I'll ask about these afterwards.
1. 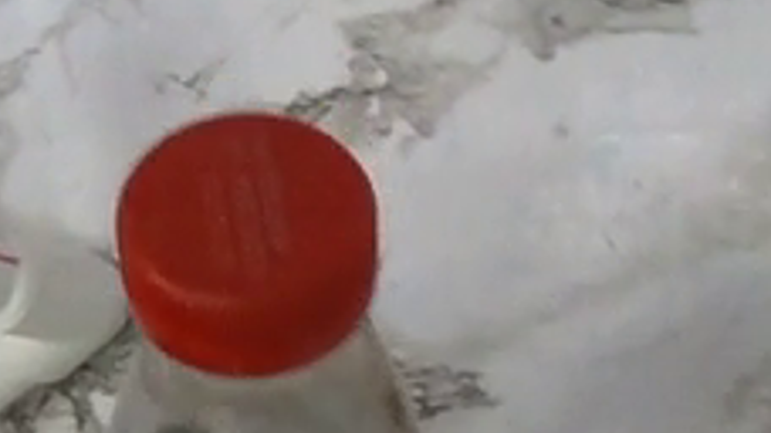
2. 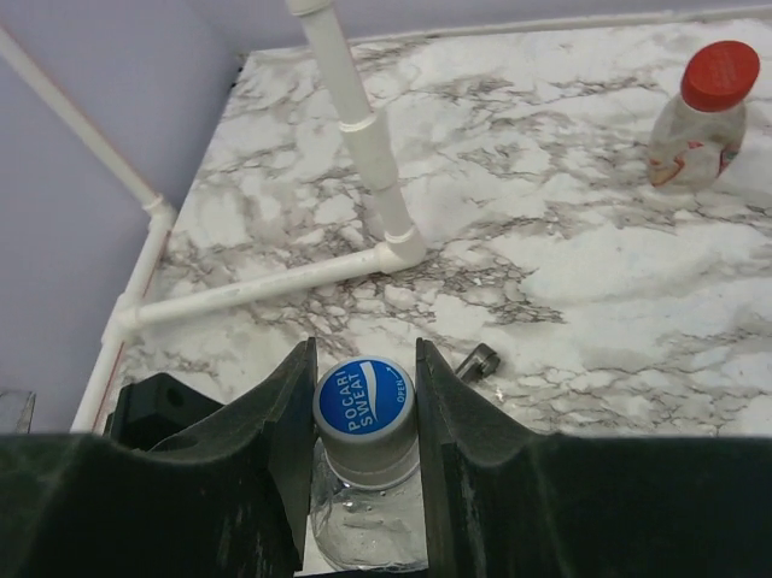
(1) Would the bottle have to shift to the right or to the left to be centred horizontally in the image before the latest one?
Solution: right
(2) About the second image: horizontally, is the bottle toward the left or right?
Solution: right
